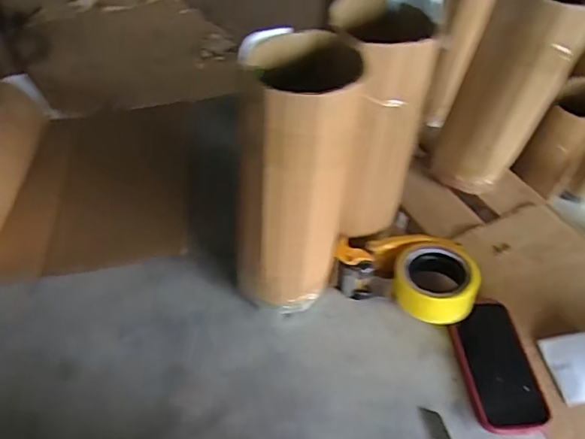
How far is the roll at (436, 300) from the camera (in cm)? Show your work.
Edge pixels: (393, 283), (481, 283)
Real size parallel to the image plane: about 11.1 cm
Size in the image = 481 - 393 = 88 px
Focal length: about 510 px
Depth = focal length * real size / size in the image = 510 * 11.1 / 88 = 64.3 cm
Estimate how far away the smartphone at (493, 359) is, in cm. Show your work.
Edge pixels: (475, 303), (529, 431)
Real size parallel to the image plane: about 15.9 cm
Size in the image = sqrt((529 - 475)^2 + (431 - 303)^2) = 139 px
Depth = focal length * real size / size in the image = 510 * 15.9 / 139 = 58.3 cm
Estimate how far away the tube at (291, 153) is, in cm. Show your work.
Edge pixels: (304, 30), (298, 310)
Real size parallel to the image plane: about 31.3 cm
Size in the image = sqrt((304 - 298)^2 + (310 - 30)^2) = 280 px
Depth = focal length * real size / size in the image = 510 * 31.3 / 280 = 57.0 cm
